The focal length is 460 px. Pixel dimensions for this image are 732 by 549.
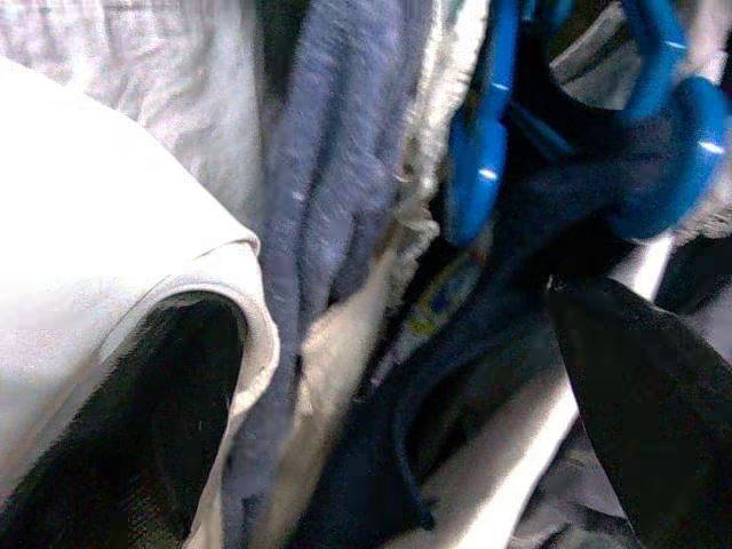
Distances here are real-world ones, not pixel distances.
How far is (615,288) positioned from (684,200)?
0.161ft

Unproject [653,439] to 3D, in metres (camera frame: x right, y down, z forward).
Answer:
(0.043, 0.026, 0.070)

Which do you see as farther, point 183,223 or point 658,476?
point 183,223

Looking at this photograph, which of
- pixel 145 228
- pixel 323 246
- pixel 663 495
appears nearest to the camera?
pixel 663 495

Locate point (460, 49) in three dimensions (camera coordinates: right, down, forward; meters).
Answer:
(0.030, -0.071, 0.150)

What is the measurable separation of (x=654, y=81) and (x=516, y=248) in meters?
0.058

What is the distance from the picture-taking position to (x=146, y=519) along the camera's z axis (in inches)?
2.42

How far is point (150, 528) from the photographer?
0.063m

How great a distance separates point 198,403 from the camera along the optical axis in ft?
0.250

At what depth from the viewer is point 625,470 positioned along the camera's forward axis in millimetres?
78

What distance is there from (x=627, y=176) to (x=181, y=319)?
116mm

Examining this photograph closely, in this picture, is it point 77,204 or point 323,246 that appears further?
point 323,246

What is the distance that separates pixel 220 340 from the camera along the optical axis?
0.083m

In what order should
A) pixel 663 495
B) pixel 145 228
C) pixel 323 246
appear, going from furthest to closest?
pixel 323 246 → pixel 145 228 → pixel 663 495

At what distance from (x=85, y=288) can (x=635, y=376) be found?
3.78 inches

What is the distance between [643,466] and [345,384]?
21.1 cm

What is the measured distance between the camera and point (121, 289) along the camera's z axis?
86mm

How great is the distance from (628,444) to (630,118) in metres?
0.092

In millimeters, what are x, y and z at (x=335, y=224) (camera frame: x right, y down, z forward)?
(-11, -16, 164)

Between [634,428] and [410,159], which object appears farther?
[410,159]

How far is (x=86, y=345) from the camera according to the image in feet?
0.274

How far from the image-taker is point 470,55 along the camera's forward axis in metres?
0.151

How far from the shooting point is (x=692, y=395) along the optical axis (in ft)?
0.204
